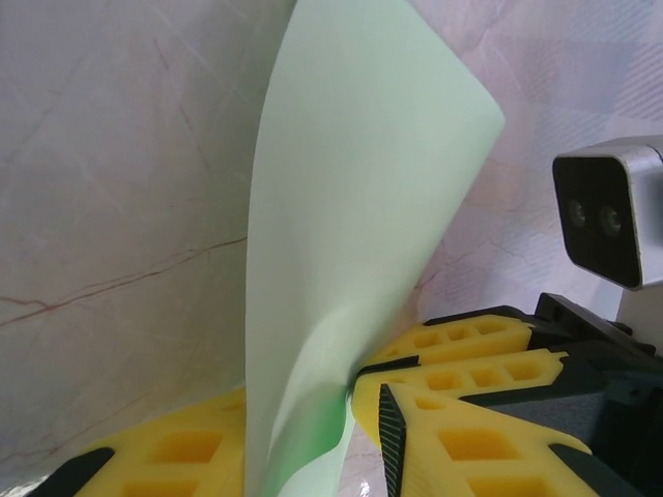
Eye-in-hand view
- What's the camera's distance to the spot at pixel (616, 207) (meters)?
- About 0.122 meters.
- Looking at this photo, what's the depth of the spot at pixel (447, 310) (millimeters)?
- About 181 millimeters.
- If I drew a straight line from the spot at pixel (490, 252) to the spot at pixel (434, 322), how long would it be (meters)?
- About 0.054 meters.
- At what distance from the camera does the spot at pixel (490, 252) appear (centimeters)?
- About 19.2 centimeters.
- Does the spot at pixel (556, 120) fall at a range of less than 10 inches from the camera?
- Yes.
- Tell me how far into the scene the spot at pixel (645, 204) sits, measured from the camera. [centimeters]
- About 11.3 centimeters.
